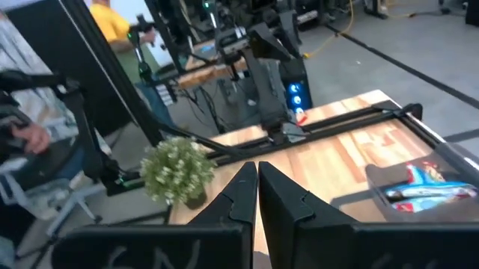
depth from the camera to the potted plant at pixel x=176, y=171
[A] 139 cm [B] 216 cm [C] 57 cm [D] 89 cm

C

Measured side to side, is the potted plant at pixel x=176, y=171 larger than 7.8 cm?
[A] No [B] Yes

B

